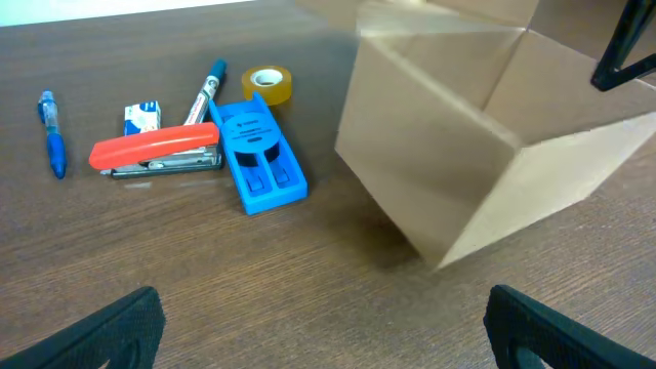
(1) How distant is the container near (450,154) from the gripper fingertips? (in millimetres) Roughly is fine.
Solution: 119 millimetres, roughly.
